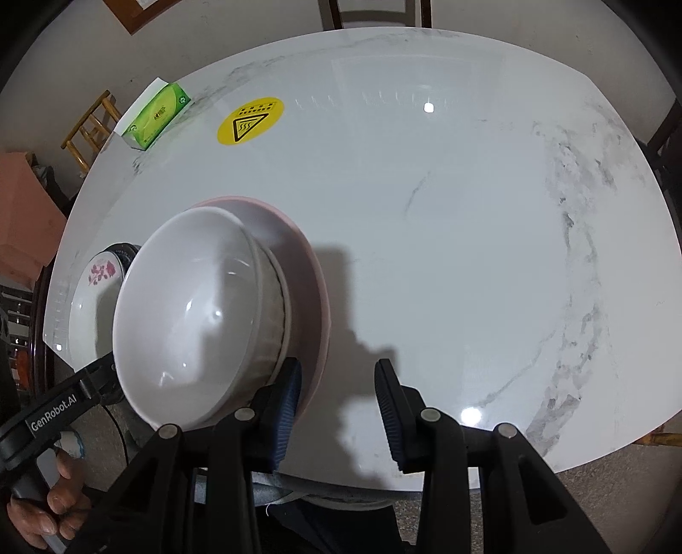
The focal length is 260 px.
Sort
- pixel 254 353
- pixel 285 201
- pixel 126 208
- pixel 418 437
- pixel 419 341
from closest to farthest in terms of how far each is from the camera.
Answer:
pixel 418 437 < pixel 254 353 < pixel 419 341 < pixel 285 201 < pixel 126 208

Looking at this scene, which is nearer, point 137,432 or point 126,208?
point 137,432

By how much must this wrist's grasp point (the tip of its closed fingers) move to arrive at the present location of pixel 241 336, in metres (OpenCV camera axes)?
(-0.059, -0.012, 0.021)

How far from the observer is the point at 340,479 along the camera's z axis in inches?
6.52

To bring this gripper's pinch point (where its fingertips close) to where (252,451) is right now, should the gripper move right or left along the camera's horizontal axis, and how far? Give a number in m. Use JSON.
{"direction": "left", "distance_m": 0.026}

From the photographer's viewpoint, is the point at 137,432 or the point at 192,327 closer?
the point at 192,327

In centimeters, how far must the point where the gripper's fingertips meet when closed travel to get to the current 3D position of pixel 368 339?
6.0

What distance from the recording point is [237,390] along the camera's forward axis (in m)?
0.094

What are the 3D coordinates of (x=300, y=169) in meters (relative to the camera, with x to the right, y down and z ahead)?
(-0.035, -0.122, 0.233)

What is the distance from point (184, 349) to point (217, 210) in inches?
3.67

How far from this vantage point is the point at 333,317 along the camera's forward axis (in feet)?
0.637

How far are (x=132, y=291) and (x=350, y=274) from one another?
15.5 centimetres

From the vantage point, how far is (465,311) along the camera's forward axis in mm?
176

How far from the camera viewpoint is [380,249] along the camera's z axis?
0.199 m

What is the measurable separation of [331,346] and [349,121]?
23.2 cm

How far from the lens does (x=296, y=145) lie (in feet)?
0.795

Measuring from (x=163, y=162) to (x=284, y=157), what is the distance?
227mm

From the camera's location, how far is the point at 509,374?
0.158 m

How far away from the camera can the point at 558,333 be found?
15.5 cm

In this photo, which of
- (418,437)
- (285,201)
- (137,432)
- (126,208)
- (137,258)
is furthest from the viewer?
(126,208)

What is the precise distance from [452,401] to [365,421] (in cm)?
6.4

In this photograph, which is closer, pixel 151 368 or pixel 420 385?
pixel 151 368

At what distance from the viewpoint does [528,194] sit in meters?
0.184

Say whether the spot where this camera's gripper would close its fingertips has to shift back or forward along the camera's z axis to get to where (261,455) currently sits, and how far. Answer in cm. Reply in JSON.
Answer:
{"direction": "back", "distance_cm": 6.6}

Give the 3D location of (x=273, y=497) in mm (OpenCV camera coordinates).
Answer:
(-60, 192, 188)

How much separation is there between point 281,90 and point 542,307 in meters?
0.403

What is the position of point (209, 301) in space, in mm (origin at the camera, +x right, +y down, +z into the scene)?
(-82, 4, 156)
